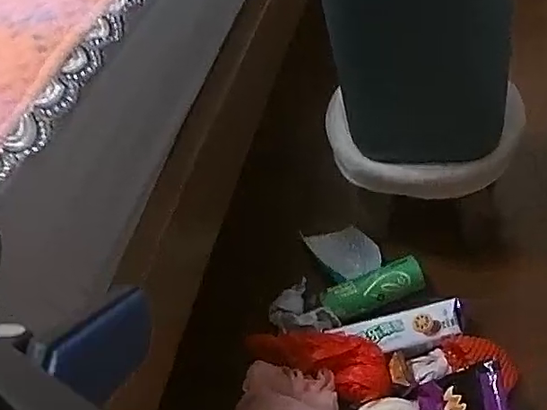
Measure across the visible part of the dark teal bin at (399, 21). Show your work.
Actual size ≈ 20.2 cm
Opposite edges: (327, 21), (511, 21)
Apparent size = 511 - 327 = 184 px
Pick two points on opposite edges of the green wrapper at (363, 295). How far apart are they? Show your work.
Actual size ≈ 13.7 cm
Opposite edges: (328, 311), (421, 271)
Apparent size = √((421 - 328)² + (311 - 271)²) = 101 px
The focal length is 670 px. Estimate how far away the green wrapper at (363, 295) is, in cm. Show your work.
Distance from the camera = focal length · actual size / apparent size = 670 · 13.7 / 101 = 90.9 cm
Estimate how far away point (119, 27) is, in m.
0.600
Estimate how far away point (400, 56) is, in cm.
73.9
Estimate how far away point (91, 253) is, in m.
0.514
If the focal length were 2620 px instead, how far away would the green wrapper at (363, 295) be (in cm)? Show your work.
Distance from the camera = focal length · actual size / apparent size = 2620 · 13.7 / 101 = 355.4 cm
